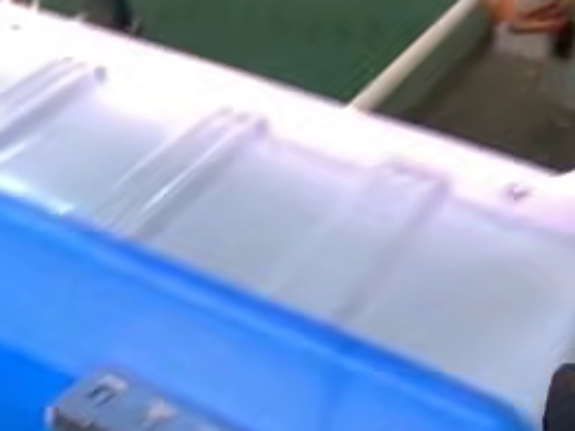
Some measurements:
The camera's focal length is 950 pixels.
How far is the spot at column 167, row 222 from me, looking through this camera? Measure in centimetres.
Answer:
I'd estimate 49.7 cm.
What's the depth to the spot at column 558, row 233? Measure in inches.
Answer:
It's roughly 19.8 in from the lens.
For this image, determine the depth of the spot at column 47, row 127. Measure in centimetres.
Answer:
About 55.6 cm.
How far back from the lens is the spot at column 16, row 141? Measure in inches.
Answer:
Close to 21.4 in.
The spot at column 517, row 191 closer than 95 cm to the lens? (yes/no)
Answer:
yes
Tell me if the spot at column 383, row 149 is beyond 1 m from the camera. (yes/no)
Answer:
no
